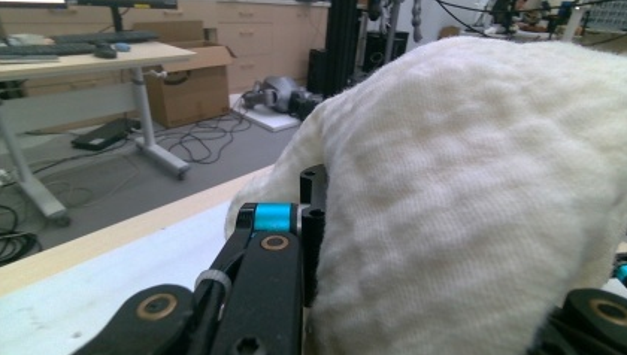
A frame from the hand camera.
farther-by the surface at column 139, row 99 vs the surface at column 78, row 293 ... 1.40m
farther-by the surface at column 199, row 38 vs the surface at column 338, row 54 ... 1.08m
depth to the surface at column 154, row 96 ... 2.22m
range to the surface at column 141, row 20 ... 2.13m
